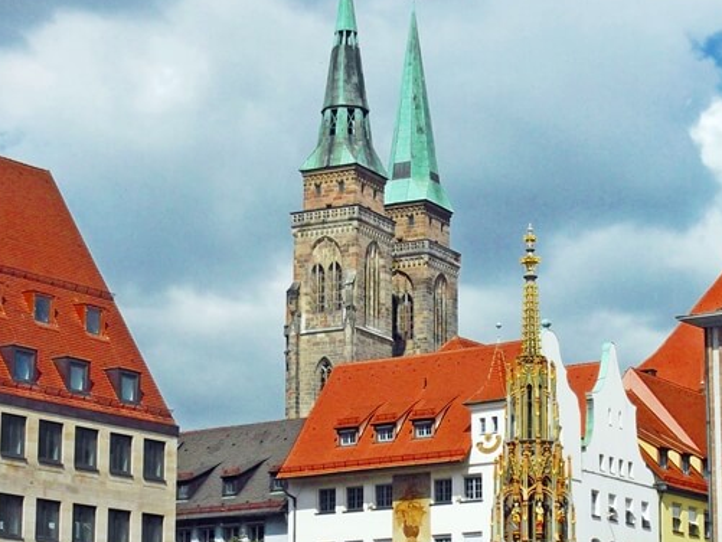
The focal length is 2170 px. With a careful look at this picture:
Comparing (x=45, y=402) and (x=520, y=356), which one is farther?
(x=45, y=402)

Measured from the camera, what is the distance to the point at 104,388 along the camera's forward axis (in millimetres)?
73998

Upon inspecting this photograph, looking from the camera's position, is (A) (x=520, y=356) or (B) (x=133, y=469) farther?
(B) (x=133, y=469)

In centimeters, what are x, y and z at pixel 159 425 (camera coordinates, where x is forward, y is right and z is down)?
(7565, -702, 540)

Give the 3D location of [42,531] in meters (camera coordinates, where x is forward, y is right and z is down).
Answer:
(70.38, -10.31, 8.43)

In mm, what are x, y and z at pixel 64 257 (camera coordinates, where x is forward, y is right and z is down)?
(77182, -10503, -479)

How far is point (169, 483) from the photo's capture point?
2973 inches

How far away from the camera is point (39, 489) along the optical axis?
70481mm

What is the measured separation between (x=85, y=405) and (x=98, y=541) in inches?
178

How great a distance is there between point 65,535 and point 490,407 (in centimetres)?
1714

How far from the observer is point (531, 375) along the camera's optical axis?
1921 inches

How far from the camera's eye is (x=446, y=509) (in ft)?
261

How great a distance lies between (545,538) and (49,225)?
35.2 m

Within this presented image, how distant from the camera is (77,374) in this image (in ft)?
240

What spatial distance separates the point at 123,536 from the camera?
73094 millimetres

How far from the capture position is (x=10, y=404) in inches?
2752

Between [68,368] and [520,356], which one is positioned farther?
[68,368]

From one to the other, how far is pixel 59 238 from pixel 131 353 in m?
5.08

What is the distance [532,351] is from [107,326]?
30155mm

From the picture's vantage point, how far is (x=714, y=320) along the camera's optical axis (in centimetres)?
6910

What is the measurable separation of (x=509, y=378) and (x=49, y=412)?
26.2 metres
